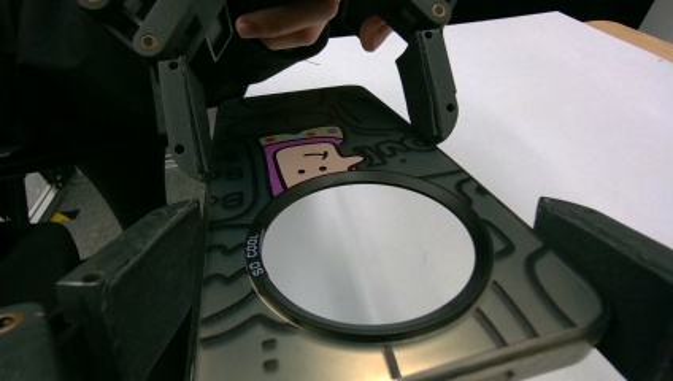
In this picture, how far from the camera is pixel (x=86, y=272)?
Answer:
0.054 m.
What's the camera depth reading for pixel (x=356, y=92)?
Answer:
0.169 m.
If I'm looking through this camera, how far away is pixel (x=423, y=275)?
Answer:
0.068 m.
How far off is pixel (x=434, y=192) from whoever took this picture?
Answer:
0.098 m.
Hey, which is nearer the camera, pixel (x=189, y=215) or pixel (x=246, y=108)?
Answer:
Pixel (x=189, y=215).
